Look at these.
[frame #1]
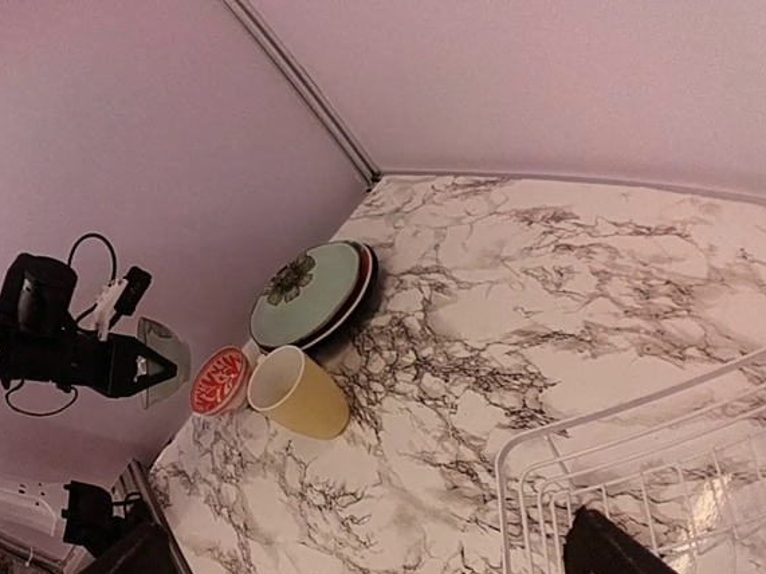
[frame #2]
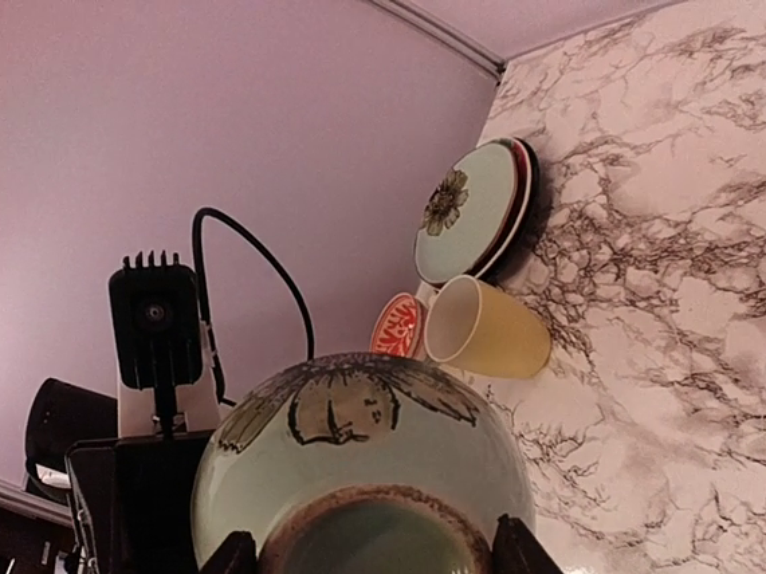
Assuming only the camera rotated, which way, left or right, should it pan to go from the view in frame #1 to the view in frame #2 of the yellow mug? left
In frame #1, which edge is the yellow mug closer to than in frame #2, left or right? left
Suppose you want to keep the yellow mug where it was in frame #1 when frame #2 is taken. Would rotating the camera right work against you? no
